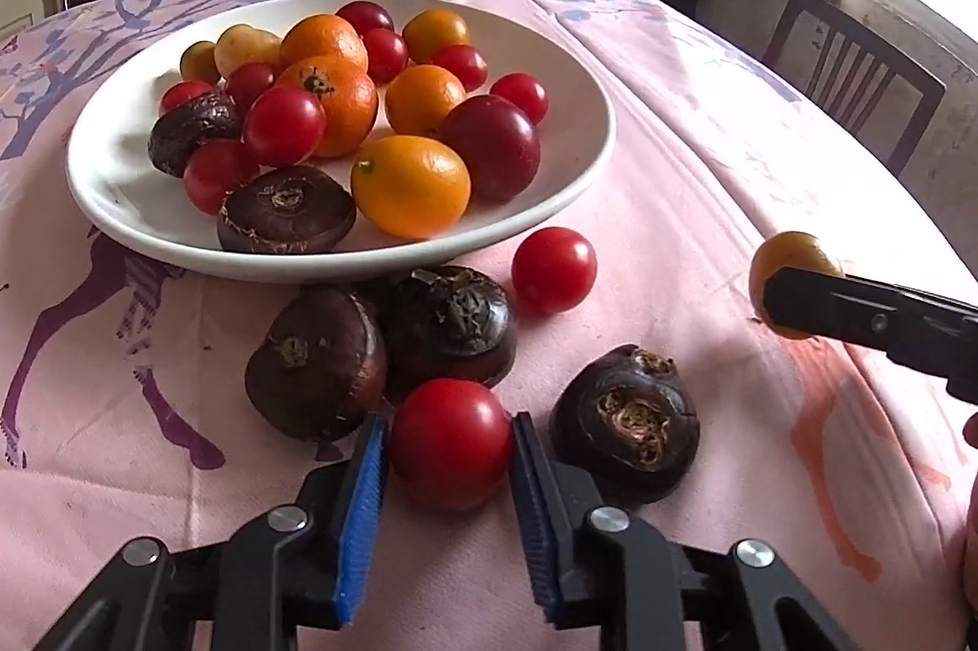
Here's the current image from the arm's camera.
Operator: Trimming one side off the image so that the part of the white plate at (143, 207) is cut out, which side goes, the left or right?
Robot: left
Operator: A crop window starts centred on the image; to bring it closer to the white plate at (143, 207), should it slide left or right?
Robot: left
